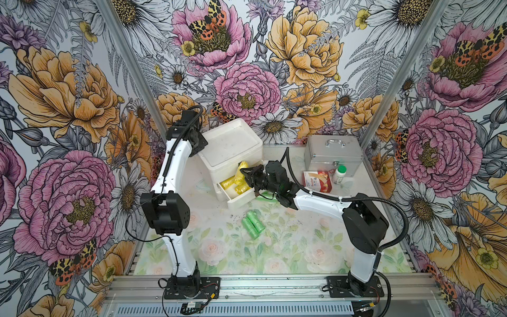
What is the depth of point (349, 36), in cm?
81.9
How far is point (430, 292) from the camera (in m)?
0.750
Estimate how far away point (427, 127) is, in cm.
79.7
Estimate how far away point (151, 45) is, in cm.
84.2
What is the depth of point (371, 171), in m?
1.182
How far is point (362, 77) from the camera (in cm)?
95.1
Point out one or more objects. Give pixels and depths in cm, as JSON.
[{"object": "silver metal case", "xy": [321, 155], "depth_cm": 100.2}, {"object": "aluminium front rail", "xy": [301, 289], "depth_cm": 76.7}]
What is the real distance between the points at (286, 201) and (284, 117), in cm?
60.0
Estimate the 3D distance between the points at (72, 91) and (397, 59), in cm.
123.8
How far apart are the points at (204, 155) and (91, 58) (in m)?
0.494
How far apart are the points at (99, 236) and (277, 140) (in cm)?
96.2
